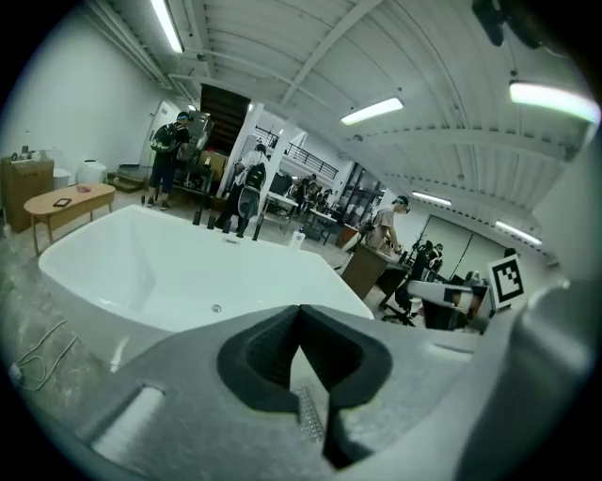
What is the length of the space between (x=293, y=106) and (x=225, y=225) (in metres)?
3.367

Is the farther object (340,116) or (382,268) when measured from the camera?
(340,116)

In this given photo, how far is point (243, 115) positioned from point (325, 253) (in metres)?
4.159

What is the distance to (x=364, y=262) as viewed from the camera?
1.674 m

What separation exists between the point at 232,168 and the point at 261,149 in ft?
4.944

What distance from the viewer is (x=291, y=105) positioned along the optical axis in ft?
8.334

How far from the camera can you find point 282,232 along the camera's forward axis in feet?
11.472

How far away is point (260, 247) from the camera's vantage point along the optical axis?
3.119 feet

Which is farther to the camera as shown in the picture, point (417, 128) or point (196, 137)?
point (196, 137)

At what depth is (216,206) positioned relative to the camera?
9.292 ft

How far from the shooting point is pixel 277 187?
3.475 meters

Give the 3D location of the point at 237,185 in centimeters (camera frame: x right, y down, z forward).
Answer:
(-94.1, -76.6, 195.1)

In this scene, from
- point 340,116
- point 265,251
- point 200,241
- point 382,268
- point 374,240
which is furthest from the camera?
point 340,116

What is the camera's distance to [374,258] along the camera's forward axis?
61.58 inches

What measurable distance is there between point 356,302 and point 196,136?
12.728 ft

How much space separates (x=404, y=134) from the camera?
6.142 ft

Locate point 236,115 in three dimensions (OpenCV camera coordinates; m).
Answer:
(-1.660, -3.155, 2.825)
